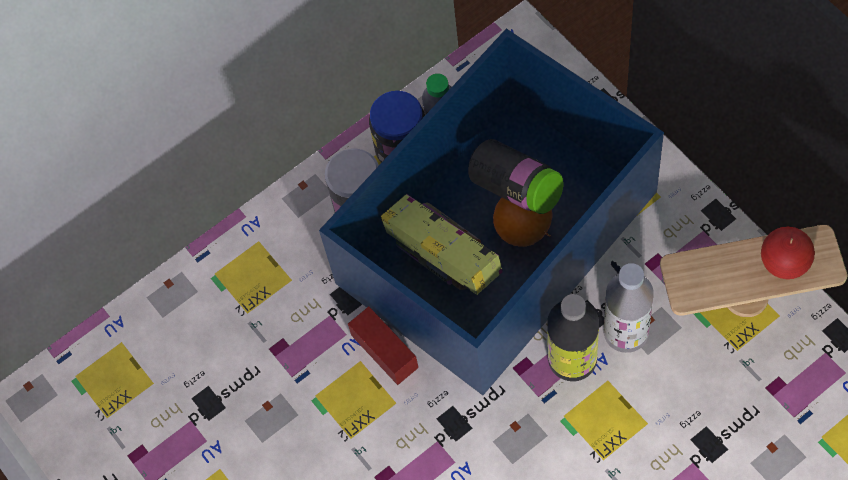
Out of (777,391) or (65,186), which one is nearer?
(777,391)

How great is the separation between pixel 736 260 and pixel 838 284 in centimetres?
13.1

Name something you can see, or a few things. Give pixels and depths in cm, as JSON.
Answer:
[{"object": "block", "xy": [383, 345], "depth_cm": 213.0}, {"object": "bottle", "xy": [572, 338], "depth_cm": 201.4}]

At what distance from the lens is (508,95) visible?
2.303 m

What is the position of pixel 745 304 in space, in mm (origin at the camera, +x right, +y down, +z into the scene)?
(426, 85, 2153)

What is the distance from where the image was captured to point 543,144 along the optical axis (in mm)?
2285

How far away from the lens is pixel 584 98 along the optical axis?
2.152m

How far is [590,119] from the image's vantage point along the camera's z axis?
2.189 metres

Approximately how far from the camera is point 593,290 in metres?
2.188

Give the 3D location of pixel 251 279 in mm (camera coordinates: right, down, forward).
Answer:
(-237, 54, 2234)

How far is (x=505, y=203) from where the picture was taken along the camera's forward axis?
7.112 feet

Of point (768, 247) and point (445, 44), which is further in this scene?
point (445, 44)

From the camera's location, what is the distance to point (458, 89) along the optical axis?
7.025ft

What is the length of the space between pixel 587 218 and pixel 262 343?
18.82 inches

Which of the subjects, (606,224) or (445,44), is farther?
(445,44)

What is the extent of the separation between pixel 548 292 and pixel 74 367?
2.132ft

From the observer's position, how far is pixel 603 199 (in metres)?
2.055

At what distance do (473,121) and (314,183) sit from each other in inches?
9.50
